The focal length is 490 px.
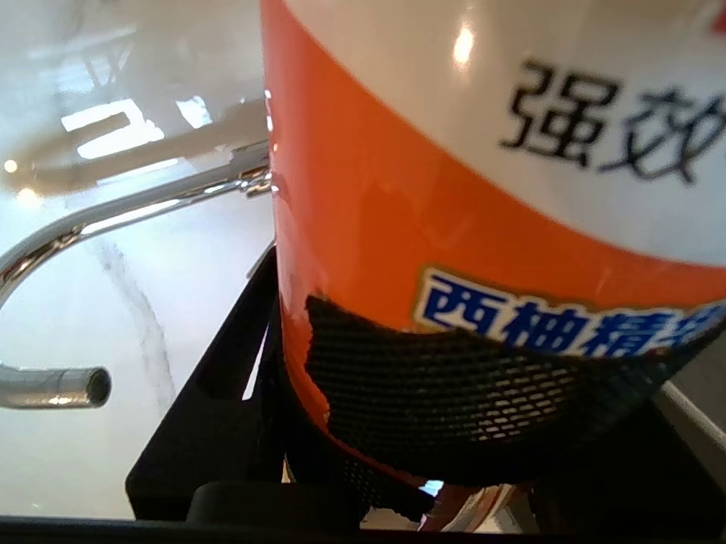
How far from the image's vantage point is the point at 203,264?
55.7 centimetres

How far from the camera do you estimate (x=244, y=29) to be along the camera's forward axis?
420 millimetres

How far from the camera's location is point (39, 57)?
1.252ft

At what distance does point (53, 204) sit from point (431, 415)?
456mm

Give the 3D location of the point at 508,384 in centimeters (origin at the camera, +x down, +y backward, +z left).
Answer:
(1.5, -6.4, -1.9)

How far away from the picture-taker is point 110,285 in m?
0.523

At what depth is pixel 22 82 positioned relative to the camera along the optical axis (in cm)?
38.3

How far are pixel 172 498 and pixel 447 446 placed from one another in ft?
0.136

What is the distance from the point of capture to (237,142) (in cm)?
40.9

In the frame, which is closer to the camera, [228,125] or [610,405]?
[610,405]

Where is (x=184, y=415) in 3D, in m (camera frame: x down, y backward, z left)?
(0.024, -0.082, 0.030)

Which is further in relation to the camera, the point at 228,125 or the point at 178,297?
the point at 178,297

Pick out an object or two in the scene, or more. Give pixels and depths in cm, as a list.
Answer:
- bottle (473,190): 5.1 cm

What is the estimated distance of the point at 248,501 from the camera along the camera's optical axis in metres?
0.067

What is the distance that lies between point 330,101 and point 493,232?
0.022 metres

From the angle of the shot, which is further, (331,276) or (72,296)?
(72,296)

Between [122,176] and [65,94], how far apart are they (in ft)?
0.258

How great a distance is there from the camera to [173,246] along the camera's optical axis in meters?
0.528
